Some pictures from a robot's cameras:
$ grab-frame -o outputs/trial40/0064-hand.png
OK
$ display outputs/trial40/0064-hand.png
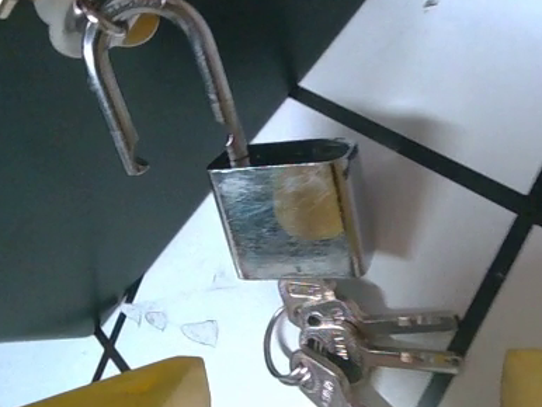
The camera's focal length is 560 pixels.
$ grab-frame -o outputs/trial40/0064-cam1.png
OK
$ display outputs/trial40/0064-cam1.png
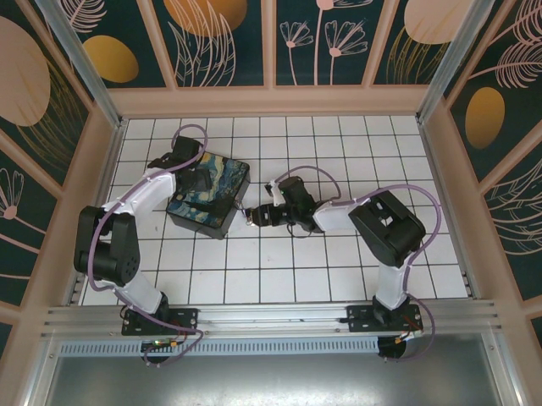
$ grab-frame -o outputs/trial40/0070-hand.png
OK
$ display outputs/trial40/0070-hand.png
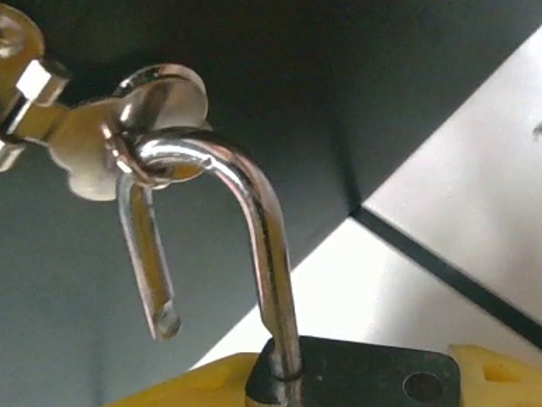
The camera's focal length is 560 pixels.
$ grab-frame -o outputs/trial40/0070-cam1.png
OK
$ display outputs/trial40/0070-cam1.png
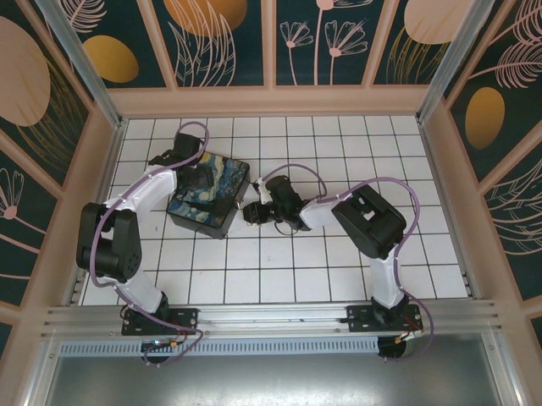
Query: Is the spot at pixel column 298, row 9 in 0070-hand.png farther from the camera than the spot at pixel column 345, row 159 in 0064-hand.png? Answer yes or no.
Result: no
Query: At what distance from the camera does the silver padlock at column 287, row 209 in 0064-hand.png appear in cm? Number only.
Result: 10.9
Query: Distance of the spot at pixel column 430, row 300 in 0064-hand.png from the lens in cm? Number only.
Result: 11.1
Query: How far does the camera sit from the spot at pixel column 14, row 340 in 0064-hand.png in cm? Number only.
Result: 17.6
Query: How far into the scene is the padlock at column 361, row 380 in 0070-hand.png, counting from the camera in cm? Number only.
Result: 7.4
